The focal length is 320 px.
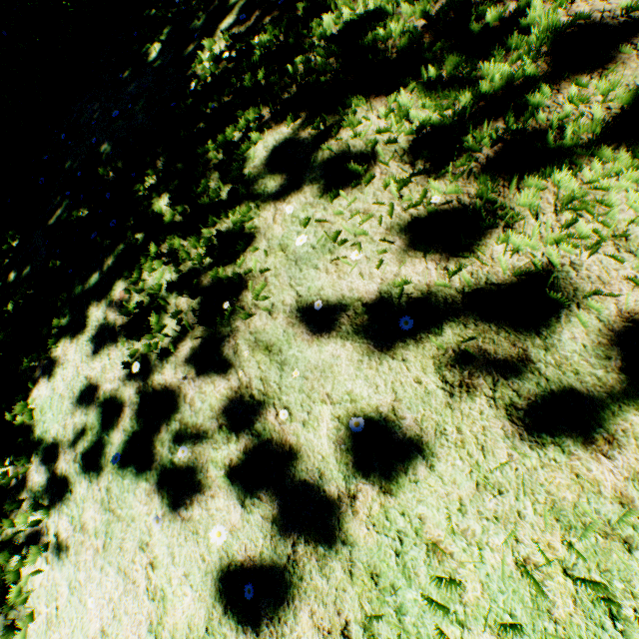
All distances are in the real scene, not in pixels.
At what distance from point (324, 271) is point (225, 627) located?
2.05m

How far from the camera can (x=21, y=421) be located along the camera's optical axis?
10.2ft

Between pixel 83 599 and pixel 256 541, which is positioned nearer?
pixel 256 541

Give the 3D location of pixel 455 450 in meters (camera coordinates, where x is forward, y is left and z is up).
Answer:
(1.52, -0.65, -0.62)

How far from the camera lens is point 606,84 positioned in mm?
1655

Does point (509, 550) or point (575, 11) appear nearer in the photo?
point (509, 550)

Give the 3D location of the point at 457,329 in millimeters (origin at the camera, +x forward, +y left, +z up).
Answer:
(1667, -721, -55)

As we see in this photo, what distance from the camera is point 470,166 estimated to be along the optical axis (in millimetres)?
1878

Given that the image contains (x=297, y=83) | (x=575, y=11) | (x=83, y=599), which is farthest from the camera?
(x=297, y=83)

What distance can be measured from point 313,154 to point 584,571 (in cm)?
273

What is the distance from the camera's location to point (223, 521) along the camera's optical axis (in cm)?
188

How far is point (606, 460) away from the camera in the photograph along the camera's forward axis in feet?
4.30

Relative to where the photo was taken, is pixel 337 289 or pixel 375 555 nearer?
pixel 375 555

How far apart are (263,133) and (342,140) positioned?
852 mm

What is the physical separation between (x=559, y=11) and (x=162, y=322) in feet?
11.1

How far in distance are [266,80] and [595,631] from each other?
13.2ft

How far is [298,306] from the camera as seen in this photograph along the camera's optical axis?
2090 mm

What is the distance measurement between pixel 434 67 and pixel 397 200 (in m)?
0.97

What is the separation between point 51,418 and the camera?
116 inches

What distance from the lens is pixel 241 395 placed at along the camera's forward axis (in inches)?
82.2

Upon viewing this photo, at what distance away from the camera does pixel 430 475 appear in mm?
1525

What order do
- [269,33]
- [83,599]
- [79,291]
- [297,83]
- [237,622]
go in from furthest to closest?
[79,291]
[269,33]
[297,83]
[83,599]
[237,622]

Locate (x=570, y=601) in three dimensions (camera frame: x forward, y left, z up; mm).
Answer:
(1226, -963, -1082)
